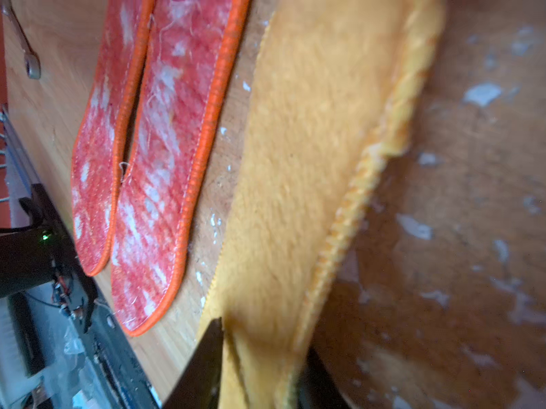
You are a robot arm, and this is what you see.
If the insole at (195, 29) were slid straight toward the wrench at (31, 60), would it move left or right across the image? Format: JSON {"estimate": "left"}
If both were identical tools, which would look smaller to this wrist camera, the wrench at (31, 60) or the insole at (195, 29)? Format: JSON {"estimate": "the wrench"}
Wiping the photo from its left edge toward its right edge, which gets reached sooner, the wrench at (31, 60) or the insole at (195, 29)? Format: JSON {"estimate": "the wrench"}
